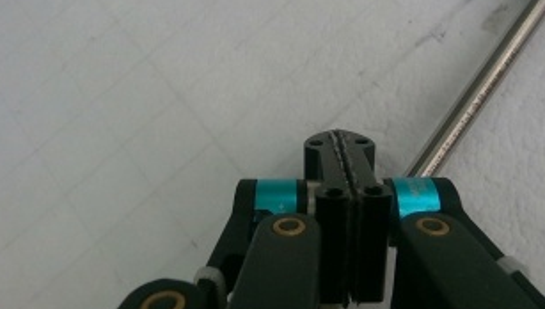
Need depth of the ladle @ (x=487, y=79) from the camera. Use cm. Approximately 10.5 cm.
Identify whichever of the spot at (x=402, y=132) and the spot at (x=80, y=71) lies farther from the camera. The spot at (x=80, y=71).
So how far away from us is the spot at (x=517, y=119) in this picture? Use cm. Approximately 10.5 cm.
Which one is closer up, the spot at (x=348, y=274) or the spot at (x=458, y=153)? The spot at (x=348, y=274).
